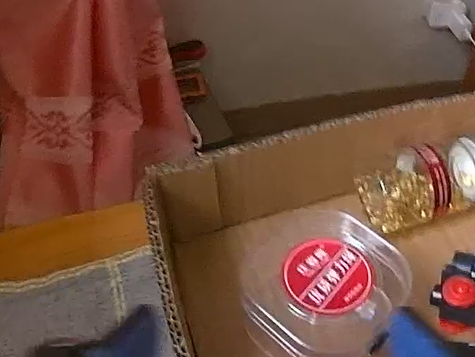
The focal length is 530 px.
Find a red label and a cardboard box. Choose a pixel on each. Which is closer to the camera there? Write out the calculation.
Red label: at (326, 276), depth ≈ 24.6 cm
Cardboard box: at (209, 209), depth ≈ 29.7 cm
Depths: 24.6 < 29.7
Closer to the camera: red label
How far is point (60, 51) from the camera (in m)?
0.576
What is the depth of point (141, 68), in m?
0.751
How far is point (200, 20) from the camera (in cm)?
96.3
